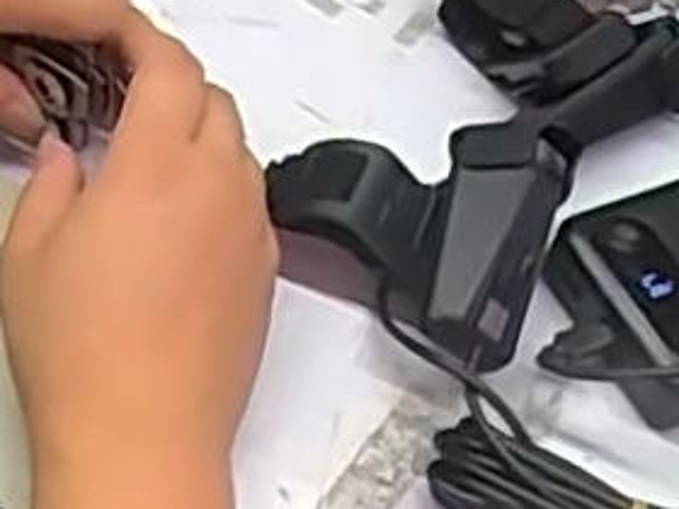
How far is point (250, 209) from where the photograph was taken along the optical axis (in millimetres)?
414

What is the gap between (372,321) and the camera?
1.513 ft

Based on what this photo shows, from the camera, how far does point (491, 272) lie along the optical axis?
43.0 centimetres

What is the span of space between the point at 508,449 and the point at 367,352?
6.1 cm

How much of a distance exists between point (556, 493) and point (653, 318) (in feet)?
0.25

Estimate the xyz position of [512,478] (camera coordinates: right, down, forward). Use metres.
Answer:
(0.049, 0.064, 0.411)

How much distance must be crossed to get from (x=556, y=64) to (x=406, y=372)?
0.13 metres

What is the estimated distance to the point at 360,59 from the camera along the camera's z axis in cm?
54.3

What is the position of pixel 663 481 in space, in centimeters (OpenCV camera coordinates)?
(9.9, 7.0, 44.8)

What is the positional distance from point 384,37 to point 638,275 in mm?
148

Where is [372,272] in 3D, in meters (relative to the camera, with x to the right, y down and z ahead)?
(0.010, 0.006, 0.464)

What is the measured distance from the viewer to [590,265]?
468mm

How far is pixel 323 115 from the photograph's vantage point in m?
0.52

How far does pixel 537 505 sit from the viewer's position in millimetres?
408

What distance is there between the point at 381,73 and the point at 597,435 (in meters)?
0.17

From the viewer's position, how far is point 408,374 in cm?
45.4

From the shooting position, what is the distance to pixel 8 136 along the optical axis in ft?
1.58
